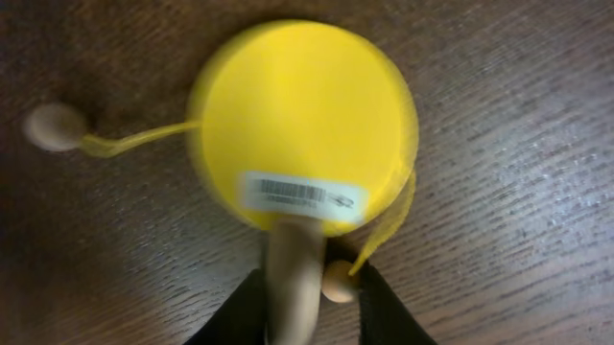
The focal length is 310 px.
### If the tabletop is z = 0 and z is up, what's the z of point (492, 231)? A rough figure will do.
About 0 mm

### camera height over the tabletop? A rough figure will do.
About 80 mm

